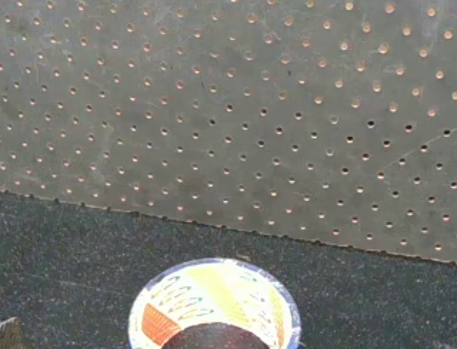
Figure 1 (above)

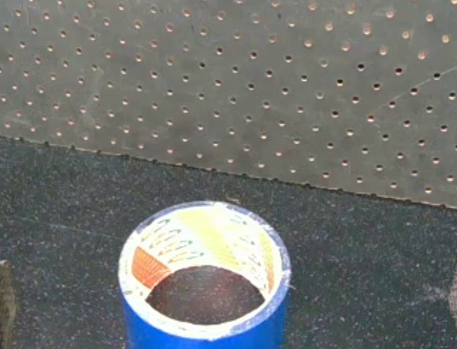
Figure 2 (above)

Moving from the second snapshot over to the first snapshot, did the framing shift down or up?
up
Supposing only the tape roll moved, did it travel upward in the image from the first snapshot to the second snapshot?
yes
